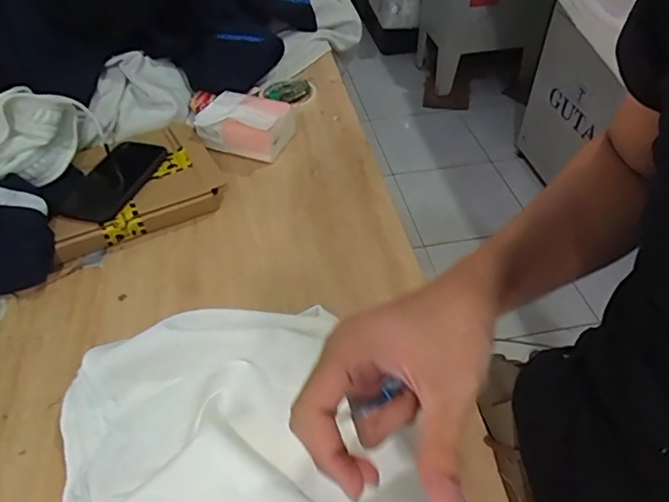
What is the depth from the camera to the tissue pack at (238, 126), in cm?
77.4
